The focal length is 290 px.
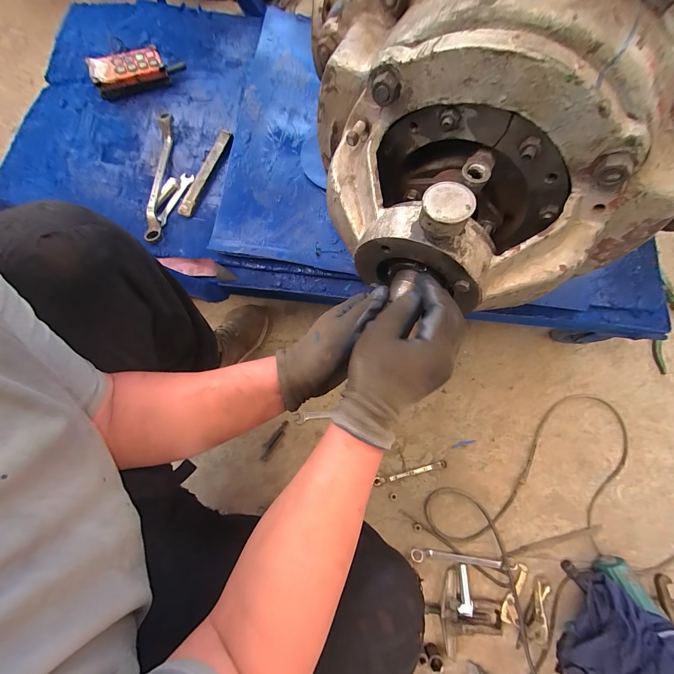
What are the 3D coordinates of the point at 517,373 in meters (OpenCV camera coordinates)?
(0.503, 0.103, 0.811)

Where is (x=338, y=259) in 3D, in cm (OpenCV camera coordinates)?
(0.2, -16.4, 61.4)

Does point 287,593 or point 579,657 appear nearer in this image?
point 287,593

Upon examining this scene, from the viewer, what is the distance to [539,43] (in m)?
0.231

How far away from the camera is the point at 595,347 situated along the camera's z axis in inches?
32.87

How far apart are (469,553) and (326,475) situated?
2.190ft

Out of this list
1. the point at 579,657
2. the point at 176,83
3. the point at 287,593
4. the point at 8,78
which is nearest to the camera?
the point at 287,593

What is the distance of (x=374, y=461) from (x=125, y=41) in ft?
3.646

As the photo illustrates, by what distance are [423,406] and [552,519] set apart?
1.355 feet

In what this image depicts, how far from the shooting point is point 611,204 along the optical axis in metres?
0.299

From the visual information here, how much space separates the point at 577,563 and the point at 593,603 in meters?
0.104

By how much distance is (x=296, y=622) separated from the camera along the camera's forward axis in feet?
0.724

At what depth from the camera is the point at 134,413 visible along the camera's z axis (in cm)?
31.1

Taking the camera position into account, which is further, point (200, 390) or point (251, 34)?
point (251, 34)

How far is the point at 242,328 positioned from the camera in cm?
74.7

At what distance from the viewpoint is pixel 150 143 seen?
26.34 inches

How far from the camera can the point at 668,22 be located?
251 millimetres

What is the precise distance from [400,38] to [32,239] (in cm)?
39.1

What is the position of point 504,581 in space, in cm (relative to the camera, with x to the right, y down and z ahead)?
(39.6, 57.9, 68.8)

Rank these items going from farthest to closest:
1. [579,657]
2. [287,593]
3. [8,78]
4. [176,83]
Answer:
1. [8,78]
2. [176,83]
3. [579,657]
4. [287,593]

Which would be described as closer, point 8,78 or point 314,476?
point 314,476

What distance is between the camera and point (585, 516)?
0.731 meters

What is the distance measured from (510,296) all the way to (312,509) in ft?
1.010
